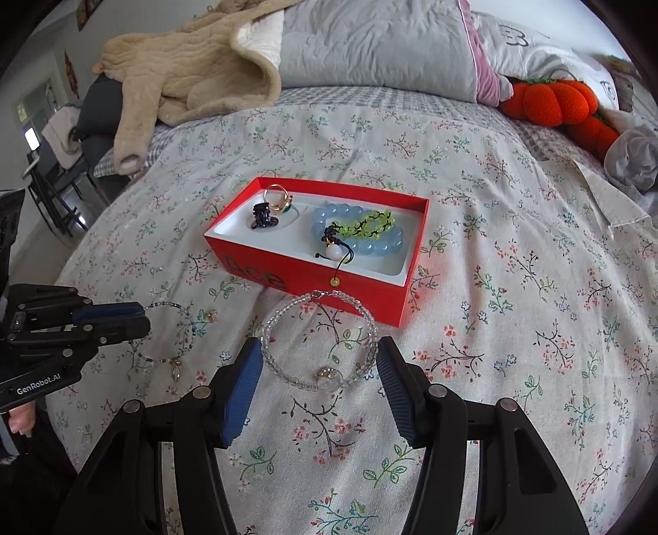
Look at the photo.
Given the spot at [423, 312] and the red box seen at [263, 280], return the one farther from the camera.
red box seen at [263, 280]
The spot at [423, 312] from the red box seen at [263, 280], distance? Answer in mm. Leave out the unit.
143
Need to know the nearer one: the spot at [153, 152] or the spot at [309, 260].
spot at [309, 260]
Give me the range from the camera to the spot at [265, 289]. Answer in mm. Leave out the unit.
235
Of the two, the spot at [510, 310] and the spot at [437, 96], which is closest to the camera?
spot at [510, 310]
